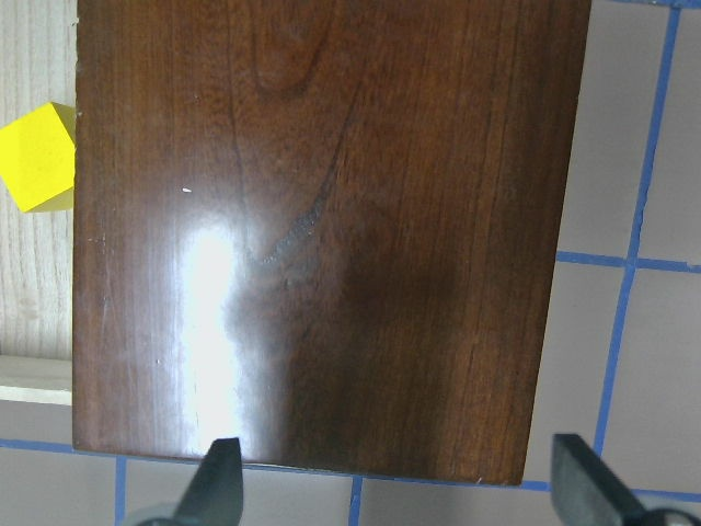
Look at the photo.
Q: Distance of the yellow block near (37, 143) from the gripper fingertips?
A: 276 mm
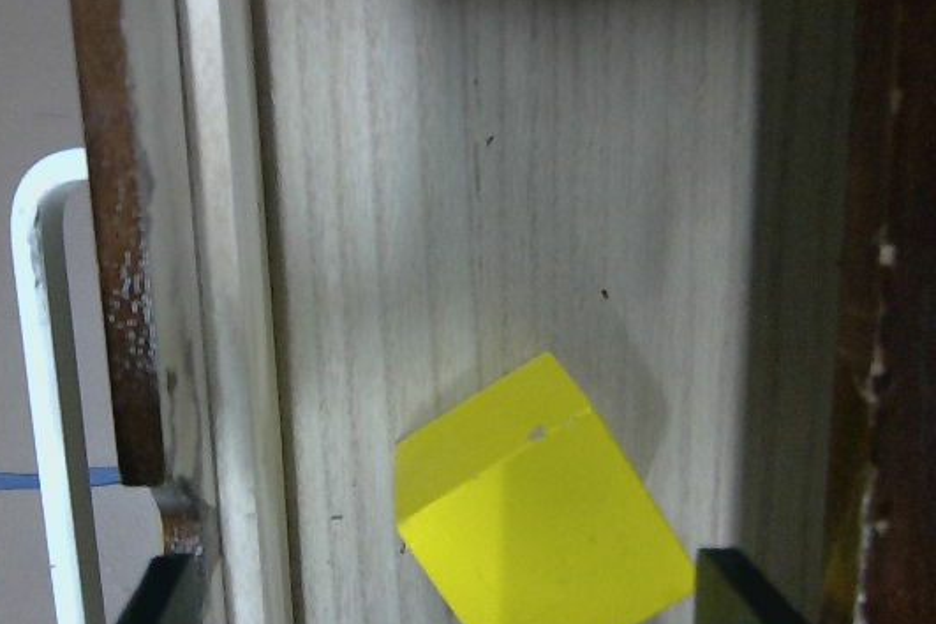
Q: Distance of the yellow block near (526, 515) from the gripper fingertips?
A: 38 mm
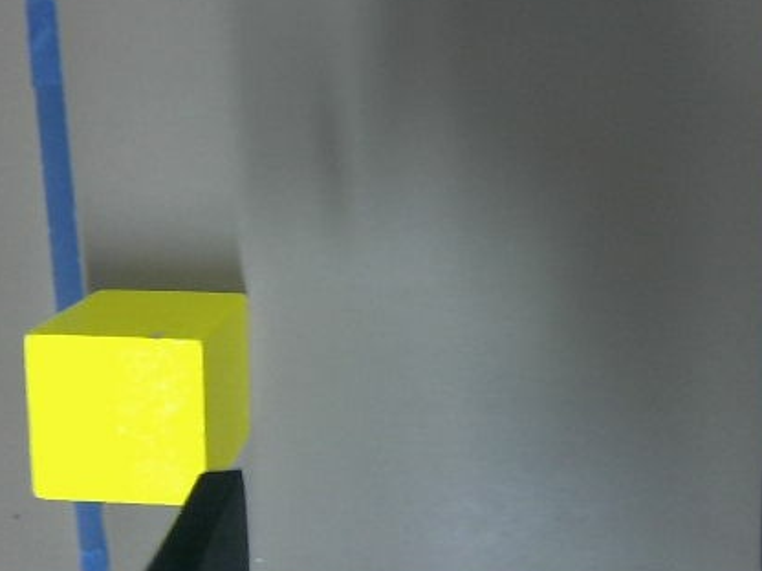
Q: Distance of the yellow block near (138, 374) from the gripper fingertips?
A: 123 mm
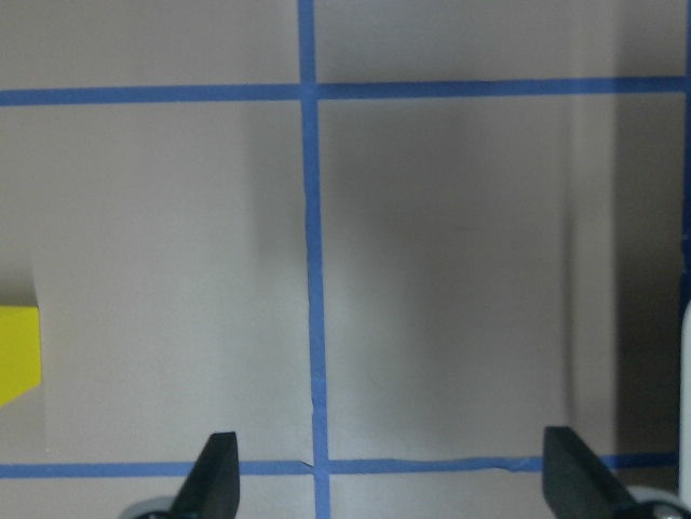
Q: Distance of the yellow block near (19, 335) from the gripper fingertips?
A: 263 mm
